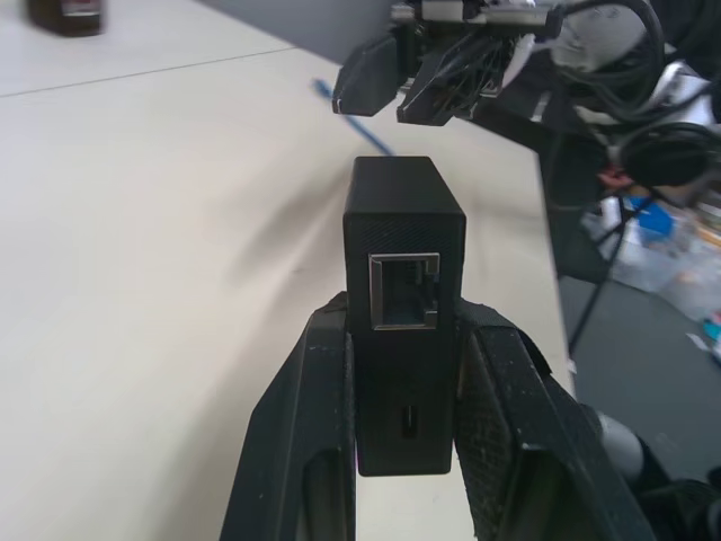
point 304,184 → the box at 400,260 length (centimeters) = 25.0
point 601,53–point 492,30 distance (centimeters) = 12.6
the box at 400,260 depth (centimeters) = 7.6
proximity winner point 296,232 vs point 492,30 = point 492,30
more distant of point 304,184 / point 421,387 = point 304,184
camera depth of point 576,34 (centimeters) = 27.3
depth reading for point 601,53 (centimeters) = 27.7
